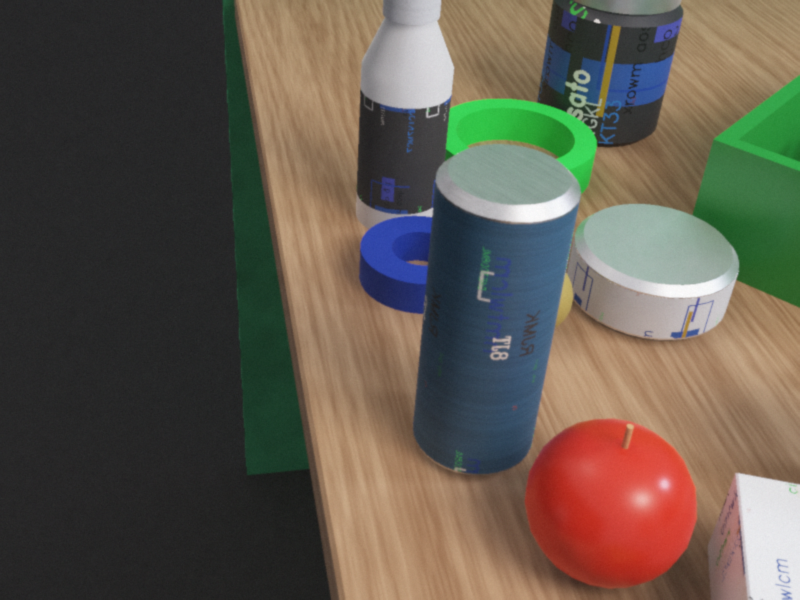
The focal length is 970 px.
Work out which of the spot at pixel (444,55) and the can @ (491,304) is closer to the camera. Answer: can @ (491,304)
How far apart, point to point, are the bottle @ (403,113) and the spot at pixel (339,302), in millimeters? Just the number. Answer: 106
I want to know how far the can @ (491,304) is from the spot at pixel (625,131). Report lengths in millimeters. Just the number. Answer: 341
